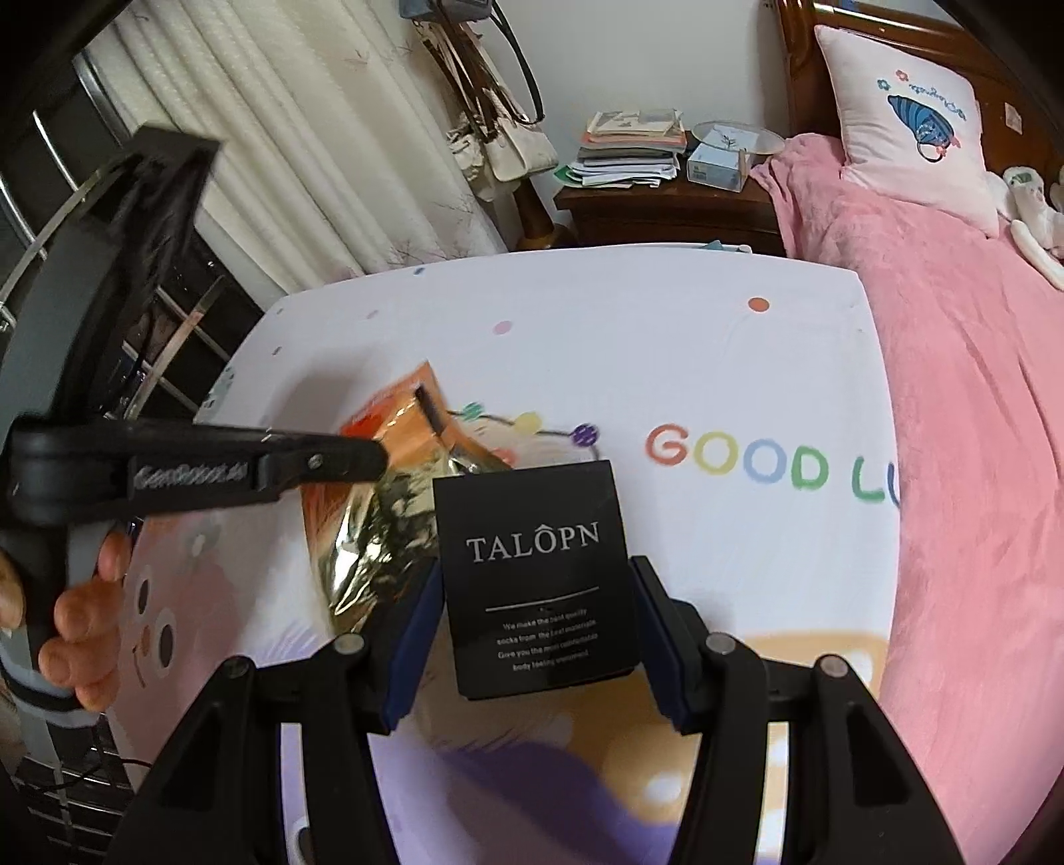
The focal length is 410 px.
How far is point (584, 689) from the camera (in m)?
0.130
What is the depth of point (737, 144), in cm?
54.8
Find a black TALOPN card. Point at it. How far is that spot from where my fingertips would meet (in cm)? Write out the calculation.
Where the fingertips would meet: pixel (537, 569), depth ≈ 12.9 cm
Black TALOPN card: pixel (533, 553), depth ≈ 11.8 cm
Forward = object depth − fingertip depth = 11.8 − 12.9 = -1.1 cm
Right of the fingertips ≈ -0.1 cm
Down from the fingertips ≈ -0.8 cm
Straight-line distance = √(forward² + right² + down²) = √((-1.1)² + (-0.1)² + (-0.8)²) = 1.4 cm
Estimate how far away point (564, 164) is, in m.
0.888
